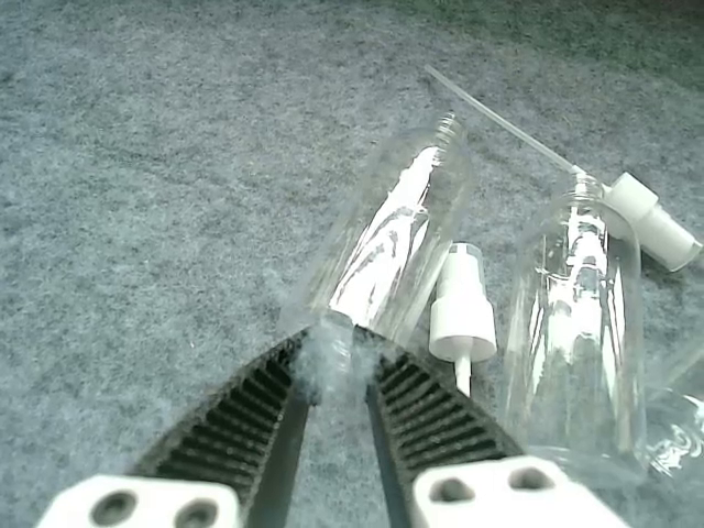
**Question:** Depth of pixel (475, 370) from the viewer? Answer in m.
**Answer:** 0.181m

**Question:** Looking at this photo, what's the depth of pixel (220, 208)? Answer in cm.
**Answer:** 20.9cm

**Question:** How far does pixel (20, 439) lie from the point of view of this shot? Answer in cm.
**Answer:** 16.3cm

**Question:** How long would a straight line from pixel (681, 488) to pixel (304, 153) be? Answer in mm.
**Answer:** 192mm

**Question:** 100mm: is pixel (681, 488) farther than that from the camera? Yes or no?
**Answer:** yes

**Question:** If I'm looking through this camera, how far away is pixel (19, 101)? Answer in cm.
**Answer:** 23.3cm

